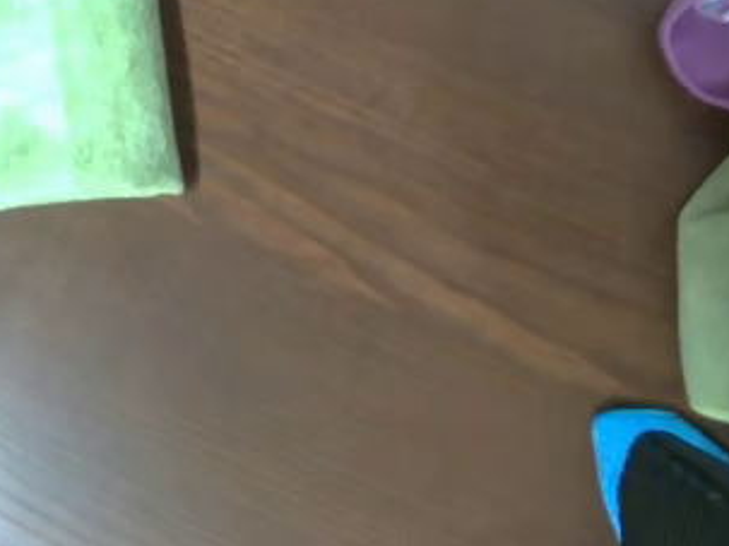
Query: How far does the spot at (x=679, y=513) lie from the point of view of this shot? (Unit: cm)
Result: 8.9 centimetres
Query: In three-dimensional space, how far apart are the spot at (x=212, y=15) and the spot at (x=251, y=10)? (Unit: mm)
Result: 20 millimetres
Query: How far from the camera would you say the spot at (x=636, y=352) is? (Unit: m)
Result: 0.416 metres
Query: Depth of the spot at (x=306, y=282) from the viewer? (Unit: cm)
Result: 38.6 centimetres
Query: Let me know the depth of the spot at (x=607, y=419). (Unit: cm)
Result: 40.0 centimetres
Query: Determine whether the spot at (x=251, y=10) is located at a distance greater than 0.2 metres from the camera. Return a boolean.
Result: true
